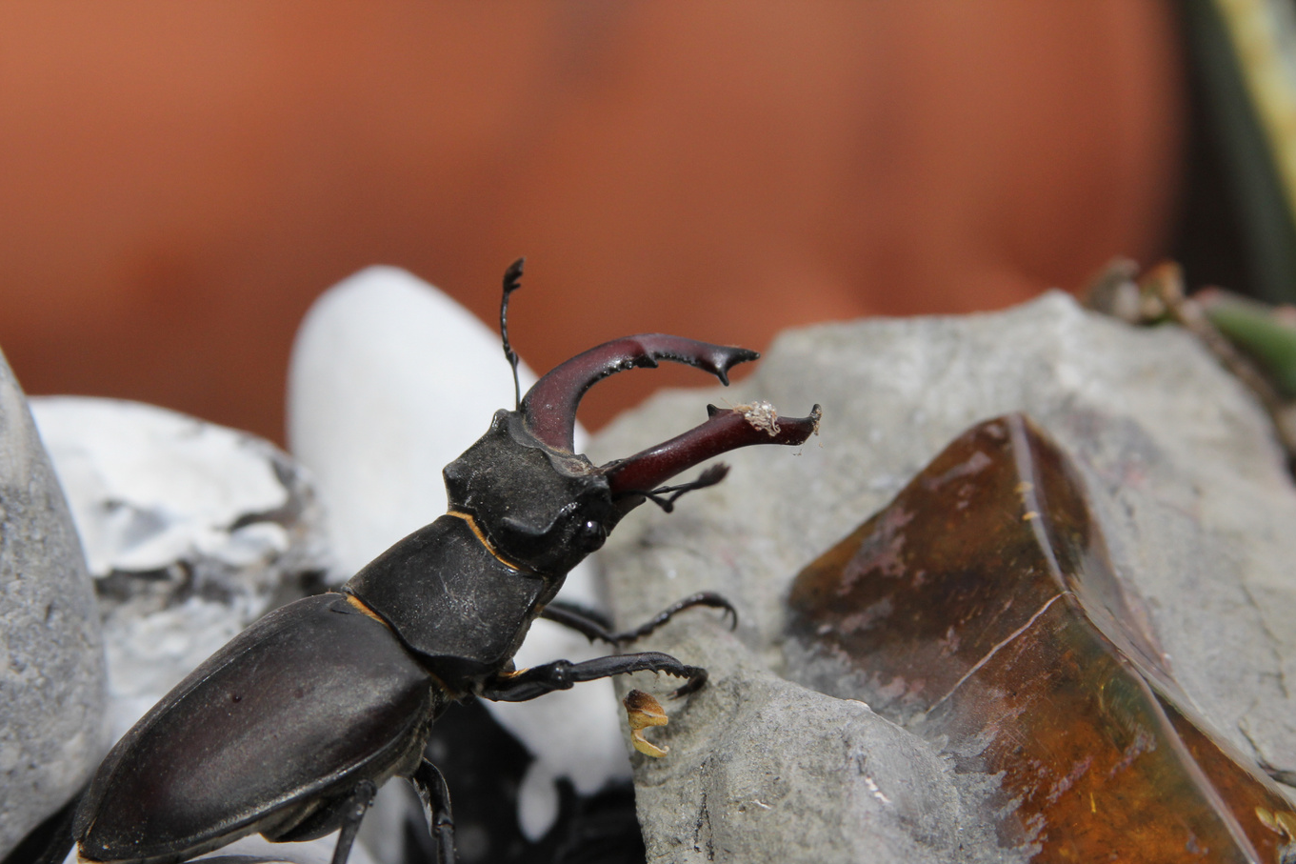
farther one between point x=561, y=273 and the white rock near x=390, y=480 ... point x=561, y=273
camera depth of point x=11, y=650 (millimeters) ... 65
point x=1014, y=753 depth (millimeters) ... 61
